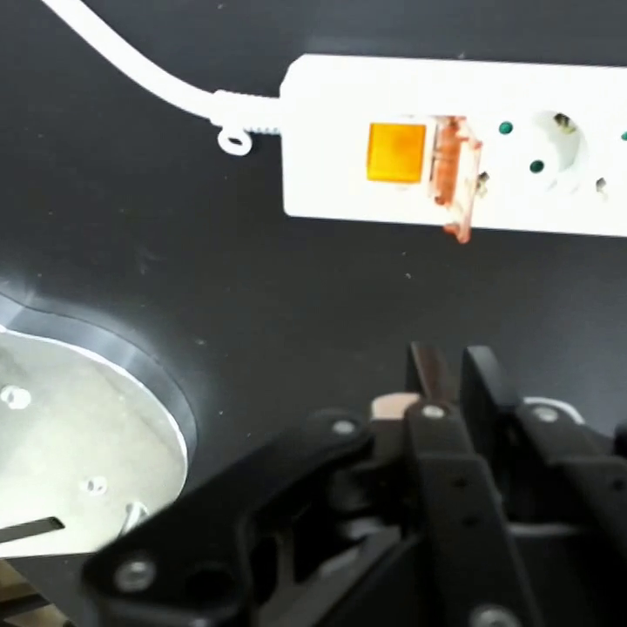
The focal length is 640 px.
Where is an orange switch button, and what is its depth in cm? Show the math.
Position in the image: (397, 153)
Edges: (394, 183), (396, 124)
Span in the image = sqrt((396 - 394)^2 + (183 - 124)^2) = 59 px
Real span ≈ 2.0 cm
Depth = focal length * real span / span in the image = 640 * 2.0 / 59 = 21.7 cm
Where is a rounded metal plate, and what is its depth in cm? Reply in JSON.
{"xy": [38, 434], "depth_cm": 34.5}
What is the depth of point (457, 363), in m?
0.16
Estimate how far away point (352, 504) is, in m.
0.12
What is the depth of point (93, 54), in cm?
24.7
